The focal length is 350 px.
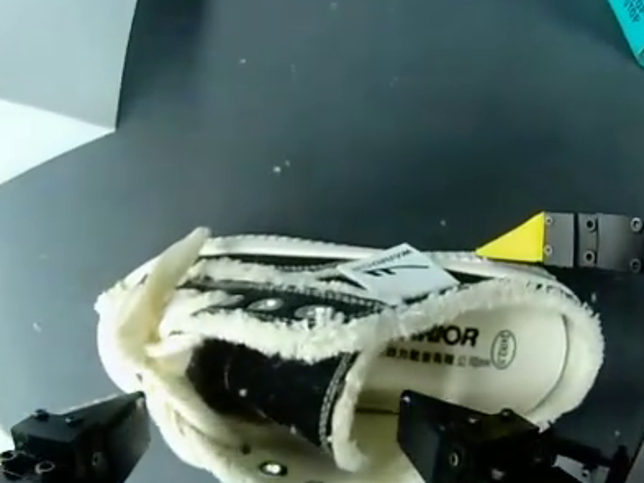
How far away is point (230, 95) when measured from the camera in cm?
20.0

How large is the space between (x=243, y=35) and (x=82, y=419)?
9.09 inches

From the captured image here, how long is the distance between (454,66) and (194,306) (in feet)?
0.593

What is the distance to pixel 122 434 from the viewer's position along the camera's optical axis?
74 mm

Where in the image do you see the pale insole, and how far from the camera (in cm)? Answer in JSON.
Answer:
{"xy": [508, 351], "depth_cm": 13.2}

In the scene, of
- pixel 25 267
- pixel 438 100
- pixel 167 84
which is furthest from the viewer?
pixel 25 267

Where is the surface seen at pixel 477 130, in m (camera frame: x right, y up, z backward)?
(0.084, 0.061, -0.165)

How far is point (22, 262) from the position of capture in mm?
262

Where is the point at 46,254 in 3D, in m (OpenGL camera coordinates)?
(-0.254, -0.005, -0.248)

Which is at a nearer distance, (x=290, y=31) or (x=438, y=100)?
(x=438, y=100)

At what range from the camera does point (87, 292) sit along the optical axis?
0.230 m

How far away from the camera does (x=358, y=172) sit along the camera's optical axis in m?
0.180

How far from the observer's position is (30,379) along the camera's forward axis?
0.264 meters

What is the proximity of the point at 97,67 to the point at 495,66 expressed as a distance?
0.885 ft

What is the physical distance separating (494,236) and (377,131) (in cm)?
8.1

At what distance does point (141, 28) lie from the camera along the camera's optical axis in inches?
8.83

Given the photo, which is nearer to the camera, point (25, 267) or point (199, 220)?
point (199, 220)

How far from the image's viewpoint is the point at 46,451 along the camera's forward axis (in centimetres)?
4.9
